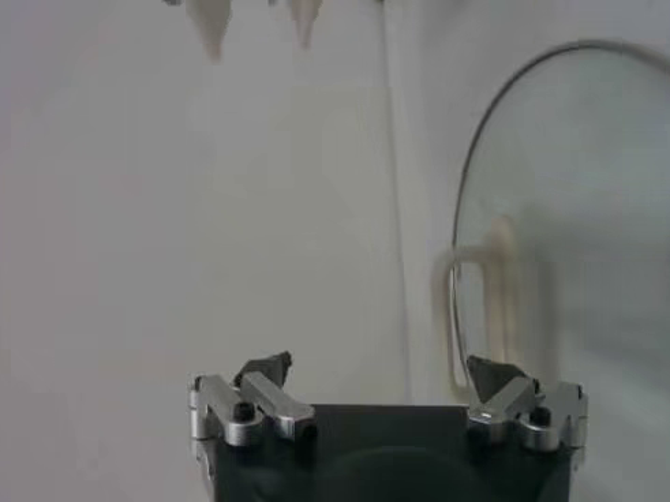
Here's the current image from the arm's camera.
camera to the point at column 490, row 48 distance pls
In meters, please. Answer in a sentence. In this image, the depth of the point at column 490, row 48 is roughly 0.295 m.
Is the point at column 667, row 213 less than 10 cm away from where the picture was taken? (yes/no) no
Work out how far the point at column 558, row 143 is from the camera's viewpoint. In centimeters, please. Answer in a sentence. The distance between the lens and the point at column 558, row 143 is 23.3 cm.
